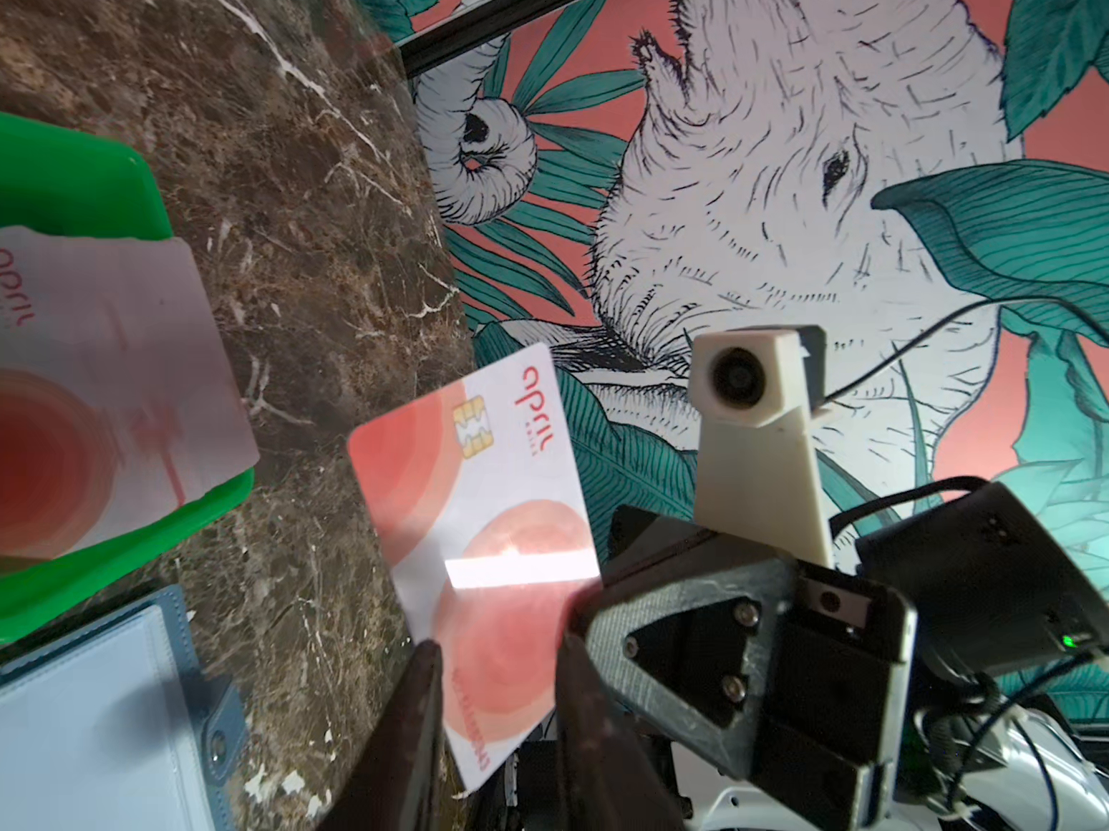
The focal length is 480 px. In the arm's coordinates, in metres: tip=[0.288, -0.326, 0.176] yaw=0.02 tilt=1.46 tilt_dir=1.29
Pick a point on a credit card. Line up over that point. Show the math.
Credit card: pixel (475, 507)
Going straight down, the gripper lands at: (470, 665)
Error right in the picture ≈ -0.019 m
Error up in the picture ≈ 0.021 m
Picture right, in the arm's axes = (cos(yaw), sin(yaw)) = (cos(0.02), sin(0.02)) = (1.000, 0.020)
Picture up, in the arm's axes = (-sin(yaw), cos(yaw)) = (-0.020, 1.000)
Move = error right · picture right + error up · picture up = -0.019 · (1.000, 0.020) + 0.021 · (-0.020, 1.000) = (-0.019, 0.021) m
Goal = tip + move = (0.288, -0.326) + (-0.019, 0.021) = (0.269, -0.305) m
Length of the move = √((-0.019)² + 0.021²) = 0.028 m
Lined up before the move (within 0.02 m)? 0.028 ≥ 0.02, so no
